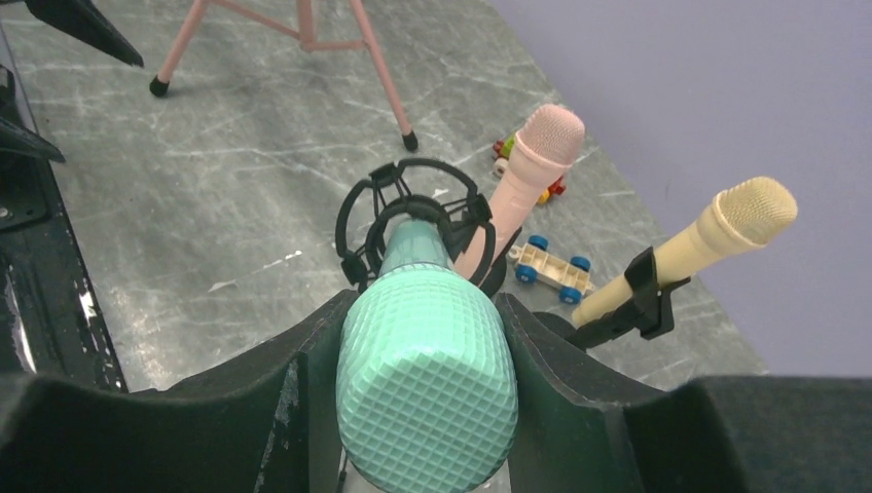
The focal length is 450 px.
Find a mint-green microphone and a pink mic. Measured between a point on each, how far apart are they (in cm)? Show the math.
Mint-green microphone: pixel (425, 380), depth ≈ 9.2 cm
Pink mic: pixel (549, 138), depth ≈ 32.4 cm
Gap across the image ≈ 13.3 cm
Depth gap = 32.4 − 9.2 = 23.2 cm
Total distance = √(gap across the image² + depth gap²) = √(13.3² + 23.2²) = 26.7 cm
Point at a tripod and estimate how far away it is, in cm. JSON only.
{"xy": [303, 35], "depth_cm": 61.0}
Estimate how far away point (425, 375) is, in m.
0.092
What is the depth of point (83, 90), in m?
0.576
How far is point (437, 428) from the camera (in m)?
0.095
